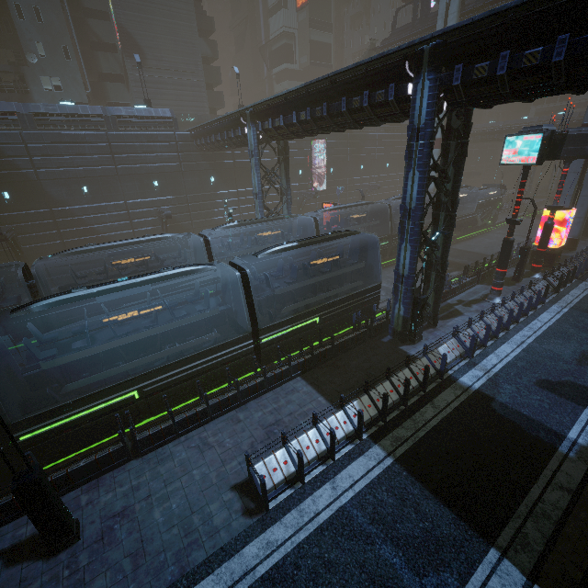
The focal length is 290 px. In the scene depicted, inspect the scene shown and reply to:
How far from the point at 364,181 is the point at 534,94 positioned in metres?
38.9

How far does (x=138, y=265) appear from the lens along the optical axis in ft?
55.6

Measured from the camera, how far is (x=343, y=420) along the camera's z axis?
32.6ft

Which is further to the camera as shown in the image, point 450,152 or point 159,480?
point 450,152

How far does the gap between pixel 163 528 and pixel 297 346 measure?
8577mm

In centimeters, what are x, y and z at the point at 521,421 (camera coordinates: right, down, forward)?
(789, 442, 1020)

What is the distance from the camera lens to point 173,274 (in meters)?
11.0

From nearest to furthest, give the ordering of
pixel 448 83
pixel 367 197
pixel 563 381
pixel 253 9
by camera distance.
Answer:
pixel 448 83 → pixel 563 381 → pixel 367 197 → pixel 253 9

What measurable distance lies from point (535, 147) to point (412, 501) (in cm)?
1664

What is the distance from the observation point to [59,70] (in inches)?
1271

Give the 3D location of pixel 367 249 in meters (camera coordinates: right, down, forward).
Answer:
(4.21, -2.54, 16.73)

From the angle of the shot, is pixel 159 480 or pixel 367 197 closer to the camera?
pixel 159 480

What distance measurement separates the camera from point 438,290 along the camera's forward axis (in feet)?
50.0

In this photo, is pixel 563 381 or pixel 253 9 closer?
pixel 563 381

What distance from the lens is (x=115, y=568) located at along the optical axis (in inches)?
276

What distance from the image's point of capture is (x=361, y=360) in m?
13.7

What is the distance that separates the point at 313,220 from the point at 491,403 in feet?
50.3

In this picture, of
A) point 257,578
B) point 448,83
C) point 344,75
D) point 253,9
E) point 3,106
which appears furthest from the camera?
point 253,9

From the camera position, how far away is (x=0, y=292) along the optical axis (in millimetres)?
13297

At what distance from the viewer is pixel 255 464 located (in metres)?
8.45

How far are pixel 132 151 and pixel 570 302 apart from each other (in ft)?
120

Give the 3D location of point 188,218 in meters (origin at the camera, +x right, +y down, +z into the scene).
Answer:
(-11.73, -8.45, 32.78)

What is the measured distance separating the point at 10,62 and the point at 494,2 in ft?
166
